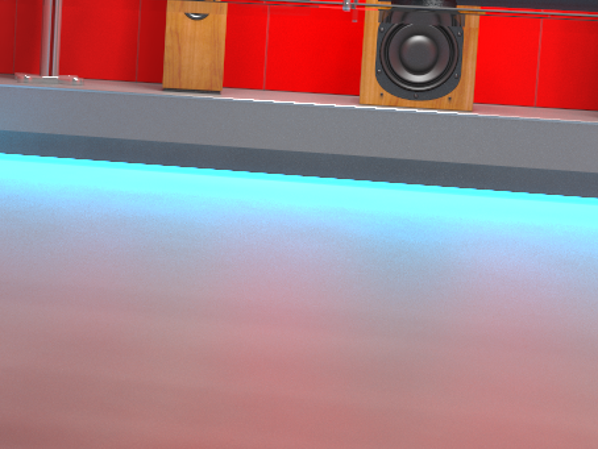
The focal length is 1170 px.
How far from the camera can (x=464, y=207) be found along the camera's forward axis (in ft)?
11.2

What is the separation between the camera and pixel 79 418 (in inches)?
53.2

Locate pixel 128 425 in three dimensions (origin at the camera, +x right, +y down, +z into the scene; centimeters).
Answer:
(-19, 23, 134)

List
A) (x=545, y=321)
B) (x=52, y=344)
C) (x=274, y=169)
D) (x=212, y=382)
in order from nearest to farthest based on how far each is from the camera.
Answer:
(x=212, y=382), (x=52, y=344), (x=545, y=321), (x=274, y=169)

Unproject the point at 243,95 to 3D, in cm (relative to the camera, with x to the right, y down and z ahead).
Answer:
(-19, -44, 397)

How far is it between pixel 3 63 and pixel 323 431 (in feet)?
11.3

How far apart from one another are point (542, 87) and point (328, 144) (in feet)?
3.60

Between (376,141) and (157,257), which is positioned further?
(376,141)

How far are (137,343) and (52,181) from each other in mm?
1747

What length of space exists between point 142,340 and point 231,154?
2.24m

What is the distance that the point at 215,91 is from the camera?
3.94m

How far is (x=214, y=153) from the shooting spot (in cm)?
391

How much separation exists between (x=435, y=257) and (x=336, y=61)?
1981mm

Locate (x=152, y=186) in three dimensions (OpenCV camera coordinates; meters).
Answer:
(-0.43, -0.11, 3.39)

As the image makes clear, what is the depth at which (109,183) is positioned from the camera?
3378mm

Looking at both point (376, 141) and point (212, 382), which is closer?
point (212, 382)

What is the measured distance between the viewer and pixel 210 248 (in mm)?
2476

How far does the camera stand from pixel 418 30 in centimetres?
380

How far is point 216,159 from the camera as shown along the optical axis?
3916 millimetres

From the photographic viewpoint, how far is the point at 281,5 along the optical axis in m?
0.96

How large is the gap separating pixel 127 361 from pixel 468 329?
611 mm

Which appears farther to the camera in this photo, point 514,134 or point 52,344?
point 514,134

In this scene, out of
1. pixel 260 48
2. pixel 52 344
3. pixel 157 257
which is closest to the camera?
pixel 52 344
